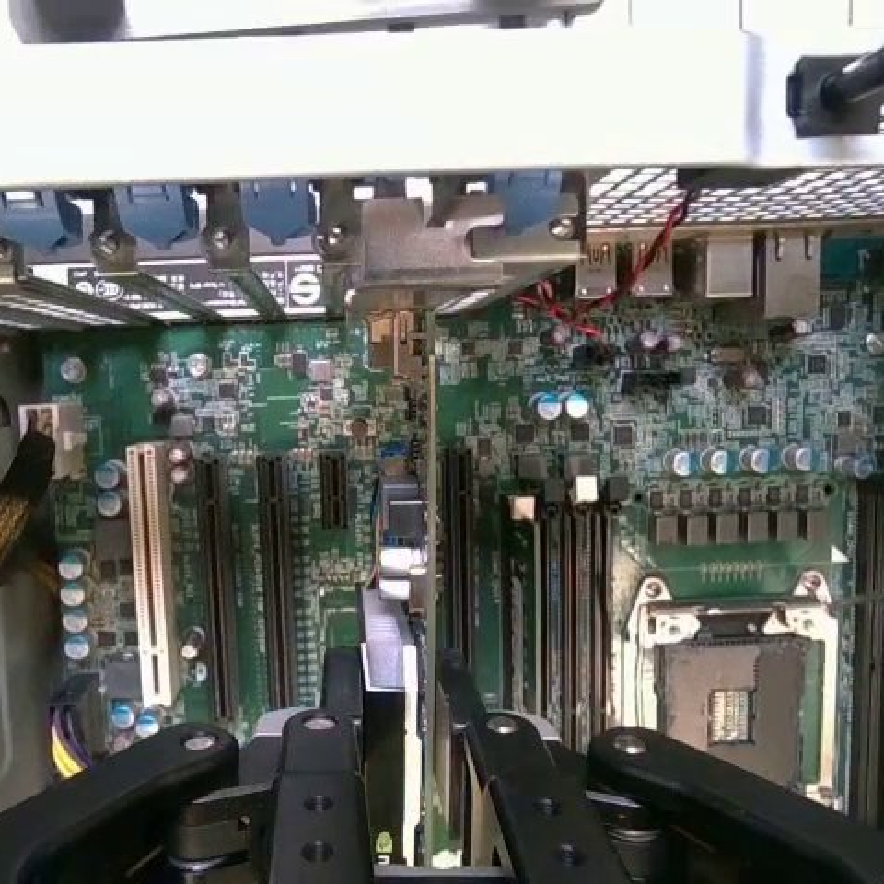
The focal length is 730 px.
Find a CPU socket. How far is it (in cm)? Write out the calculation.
Position in the image: (737, 691)
Edge pixels: (616, 687), (837, 687)
Span in the image = 837 - 616 = 221 px
Real span ≈ 7.9 cm
Distance = focal length * real span / span in the image = 730 * 7.9 / 221 = 26.1 cm
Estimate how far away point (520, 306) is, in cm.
23.8
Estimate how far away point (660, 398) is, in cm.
24.2
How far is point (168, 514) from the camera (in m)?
0.241
